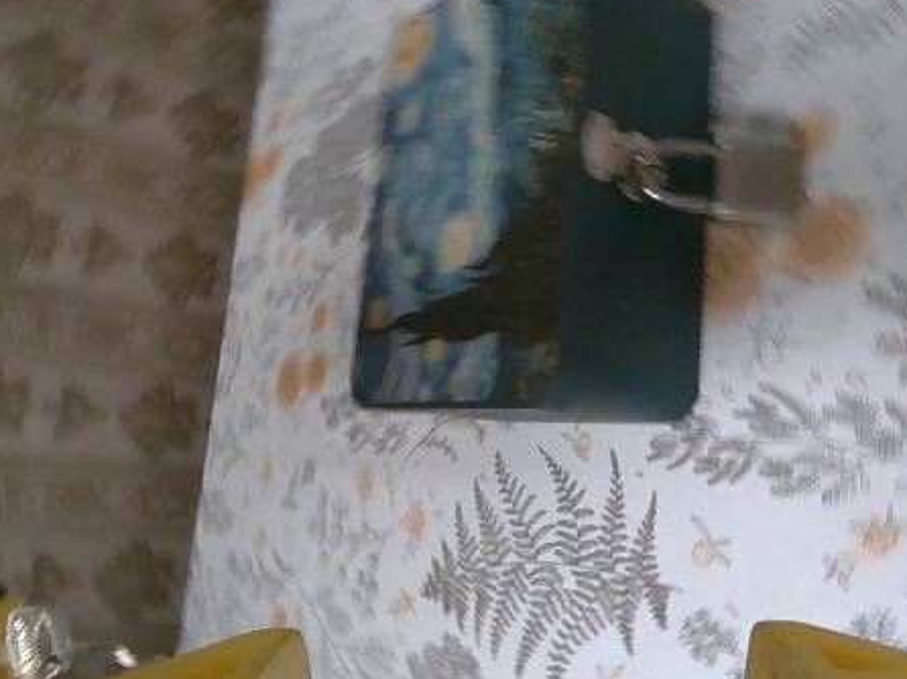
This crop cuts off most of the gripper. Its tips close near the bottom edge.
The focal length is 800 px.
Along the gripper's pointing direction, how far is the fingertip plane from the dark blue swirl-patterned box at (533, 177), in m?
0.197
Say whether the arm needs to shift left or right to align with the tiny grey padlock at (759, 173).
right
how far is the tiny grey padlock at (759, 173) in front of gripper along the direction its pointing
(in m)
0.196
